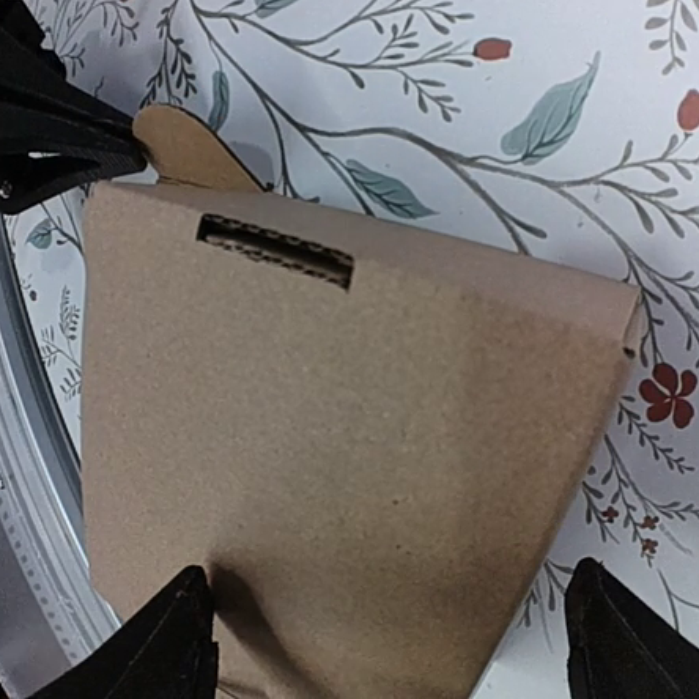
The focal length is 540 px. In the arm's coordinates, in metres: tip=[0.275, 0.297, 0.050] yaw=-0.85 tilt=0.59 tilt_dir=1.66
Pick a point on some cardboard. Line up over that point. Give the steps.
Cardboard: pixel (347, 408)
Spot straight below the gripper: (390, 594)
Offset right in the picture ≈ 0.004 m
Offset up in the picture ≈ 0.042 m
Picture right, in the arm's axes = (cos(yaw), sin(yaw)) = (cos(-0.85), sin(-0.85)) = (0.660, -0.751)
Picture up, in the arm's axes = (-sin(yaw), cos(yaw)) = (0.751, 0.660)
Move = offset right · picture right + offset up · picture up = 0.004 · (0.660, -0.751) + 0.042 · (0.751, 0.660) = (0.034, 0.025) m
Target = tip + move = (0.275, 0.297) + (0.034, 0.025) = (0.309, 0.322) m
Distance to move = √(0.034² + 0.025²) = 0.042 m
Lined up already (within 0.02 m)? 0.042 ≥ 0.02, so no
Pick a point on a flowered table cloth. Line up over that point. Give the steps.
Flowered table cloth: pixel (649, 115)
Spot straight below the gripper: (390, 594)
Offset right in the picture ≈ 0.043 m
Offset up in the picture ≈ 0.095 m
Picture right, in the arm's axes = (cos(yaw), sin(yaw)) = (cos(-0.85), sin(-0.85)) = (0.660, -0.751)
Picture up, in the arm's axes = (-sin(yaw), cos(yaw)) = (0.751, 0.660)
Move = offset right · picture right + offset up · picture up = 0.043 · (0.660, -0.751) + 0.095 · (0.751, 0.660) = (0.100, 0.030) m
Target = tip + move = (0.275, 0.297) + (0.100, 0.030) = (0.375, 0.327) m
Distance to move = √(0.100² + 0.030²) = 0.104 m
Lined up already (within 0.02 m)? 0.104 ≥ 0.02, so no
